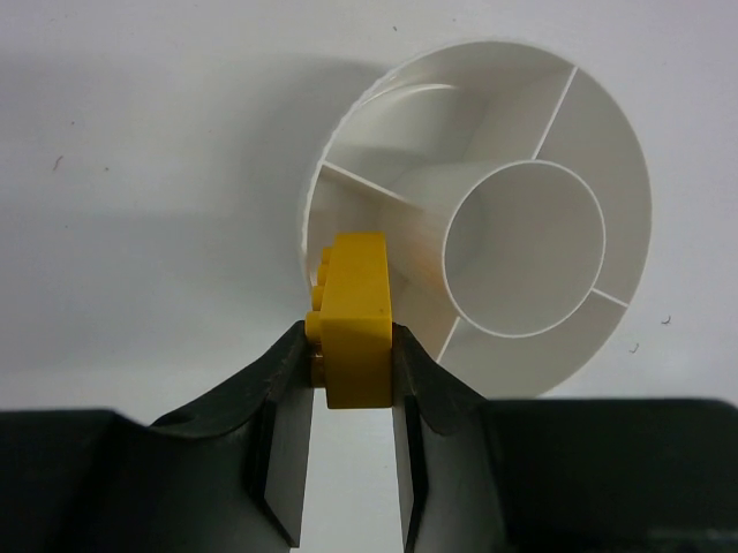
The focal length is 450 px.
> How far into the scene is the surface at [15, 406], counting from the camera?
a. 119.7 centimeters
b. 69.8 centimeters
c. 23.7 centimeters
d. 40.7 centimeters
c.
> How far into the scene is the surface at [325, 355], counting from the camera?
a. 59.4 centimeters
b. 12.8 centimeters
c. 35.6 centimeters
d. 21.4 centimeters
b.
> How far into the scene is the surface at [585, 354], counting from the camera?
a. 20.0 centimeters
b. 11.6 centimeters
a.
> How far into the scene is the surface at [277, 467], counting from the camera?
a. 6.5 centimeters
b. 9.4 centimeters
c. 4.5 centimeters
b.
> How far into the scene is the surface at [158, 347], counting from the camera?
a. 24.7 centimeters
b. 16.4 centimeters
a.
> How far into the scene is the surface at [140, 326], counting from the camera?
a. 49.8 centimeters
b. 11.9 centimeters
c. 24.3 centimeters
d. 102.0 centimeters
c.
